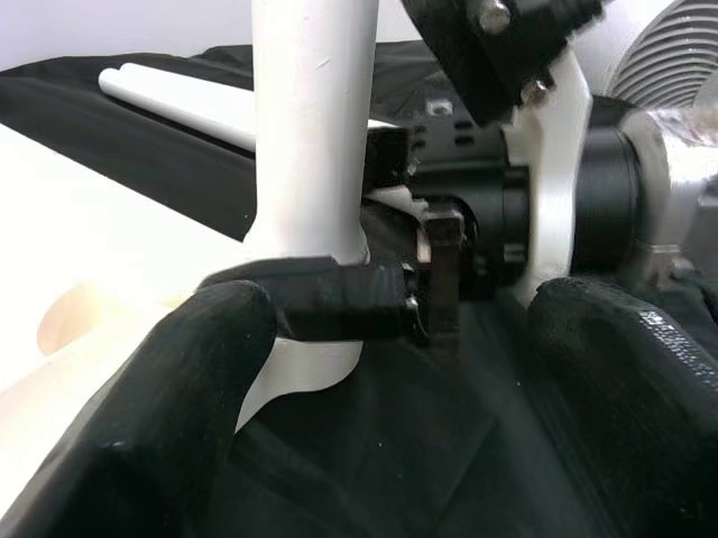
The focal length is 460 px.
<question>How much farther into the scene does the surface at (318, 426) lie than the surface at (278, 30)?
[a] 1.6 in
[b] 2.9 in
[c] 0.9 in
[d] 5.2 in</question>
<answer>a</answer>
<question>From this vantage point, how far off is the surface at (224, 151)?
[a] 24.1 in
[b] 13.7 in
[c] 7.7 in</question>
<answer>b</answer>
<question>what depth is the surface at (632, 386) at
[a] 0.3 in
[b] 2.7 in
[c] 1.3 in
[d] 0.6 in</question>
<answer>b</answer>
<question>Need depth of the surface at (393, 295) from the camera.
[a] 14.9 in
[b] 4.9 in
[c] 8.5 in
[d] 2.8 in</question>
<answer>b</answer>
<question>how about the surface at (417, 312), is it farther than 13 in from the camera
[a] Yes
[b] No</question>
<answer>b</answer>
